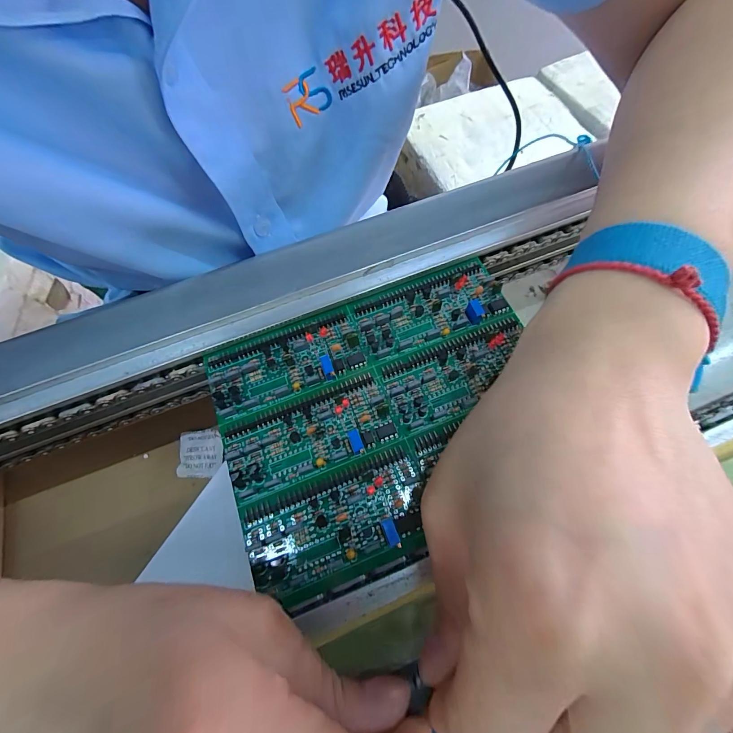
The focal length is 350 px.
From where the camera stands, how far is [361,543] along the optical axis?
0.148 meters

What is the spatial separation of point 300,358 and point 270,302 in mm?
35

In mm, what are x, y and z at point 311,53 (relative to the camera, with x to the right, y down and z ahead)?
(-27, -150, 166)

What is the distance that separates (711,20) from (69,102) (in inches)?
10.11

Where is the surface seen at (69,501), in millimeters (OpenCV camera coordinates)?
(-220, 100, 257)

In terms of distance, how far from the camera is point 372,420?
0.169 m

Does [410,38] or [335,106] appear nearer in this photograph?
[410,38]

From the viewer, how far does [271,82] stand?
0.546ft

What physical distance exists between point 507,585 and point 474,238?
0.596 ft

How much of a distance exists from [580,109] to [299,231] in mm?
666

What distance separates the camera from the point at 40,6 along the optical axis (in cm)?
11.5

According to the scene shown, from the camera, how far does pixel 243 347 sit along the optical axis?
187mm

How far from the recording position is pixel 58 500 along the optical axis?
25.8cm

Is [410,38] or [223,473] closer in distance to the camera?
[410,38]

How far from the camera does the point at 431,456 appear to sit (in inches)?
6.36

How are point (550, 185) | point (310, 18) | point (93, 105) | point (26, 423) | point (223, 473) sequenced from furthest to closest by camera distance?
point (223, 473)
point (550, 185)
point (26, 423)
point (310, 18)
point (93, 105)

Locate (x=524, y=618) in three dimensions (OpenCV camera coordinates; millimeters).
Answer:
(29, 46, 63)

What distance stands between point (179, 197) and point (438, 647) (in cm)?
21.8

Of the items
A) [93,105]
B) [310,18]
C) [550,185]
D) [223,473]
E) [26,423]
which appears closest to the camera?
[93,105]

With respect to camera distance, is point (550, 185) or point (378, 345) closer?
point (378, 345)

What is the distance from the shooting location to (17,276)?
548 millimetres

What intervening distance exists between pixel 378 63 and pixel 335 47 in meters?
0.021

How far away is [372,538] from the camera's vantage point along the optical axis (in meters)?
0.149
